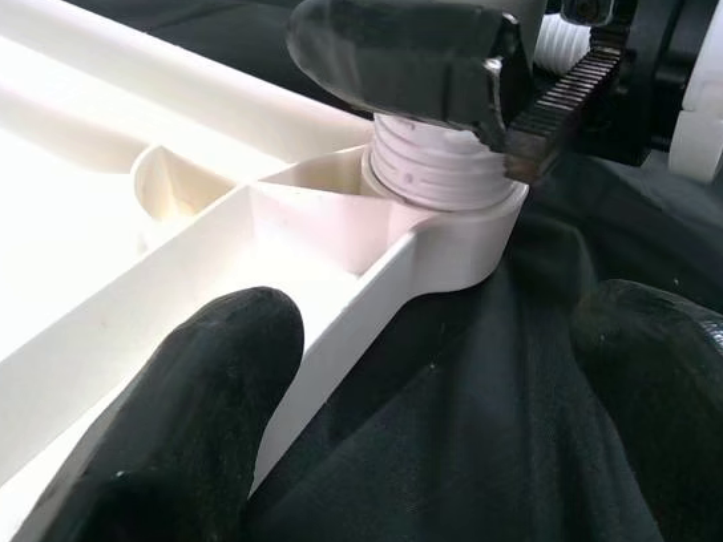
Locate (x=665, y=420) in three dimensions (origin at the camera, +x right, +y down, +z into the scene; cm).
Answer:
(4.2, 2.1, 7.1)

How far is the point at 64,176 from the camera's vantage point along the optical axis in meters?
0.181

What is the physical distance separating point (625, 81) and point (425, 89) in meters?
0.044

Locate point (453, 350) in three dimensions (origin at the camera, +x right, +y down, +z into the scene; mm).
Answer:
(25, 21, 142)

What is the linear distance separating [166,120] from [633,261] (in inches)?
6.16

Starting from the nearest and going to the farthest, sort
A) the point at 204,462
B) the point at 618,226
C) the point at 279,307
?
the point at 204,462, the point at 279,307, the point at 618,226

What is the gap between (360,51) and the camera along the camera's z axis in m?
0.101

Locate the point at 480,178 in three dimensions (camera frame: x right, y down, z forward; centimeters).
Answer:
(2.9, -2.3, 13.2)

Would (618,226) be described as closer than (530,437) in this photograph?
No

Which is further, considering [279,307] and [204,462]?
[279,307]

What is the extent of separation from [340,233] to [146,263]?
0.164 ft

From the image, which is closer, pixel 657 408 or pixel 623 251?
pixel 657 408

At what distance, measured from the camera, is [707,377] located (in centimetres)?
6.4

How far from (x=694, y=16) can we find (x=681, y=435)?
3.03 inches

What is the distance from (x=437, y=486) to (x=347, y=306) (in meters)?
0.044

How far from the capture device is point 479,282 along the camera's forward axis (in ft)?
0.518

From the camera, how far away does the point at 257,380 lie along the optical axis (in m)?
0.079

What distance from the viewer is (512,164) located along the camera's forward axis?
97mm

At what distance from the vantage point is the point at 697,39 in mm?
97

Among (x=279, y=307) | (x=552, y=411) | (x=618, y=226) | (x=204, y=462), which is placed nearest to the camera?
(x=204, y=462)

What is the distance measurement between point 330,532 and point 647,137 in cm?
10.5

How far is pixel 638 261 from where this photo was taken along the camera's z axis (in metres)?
0.170

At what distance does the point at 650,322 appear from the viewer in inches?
2.88
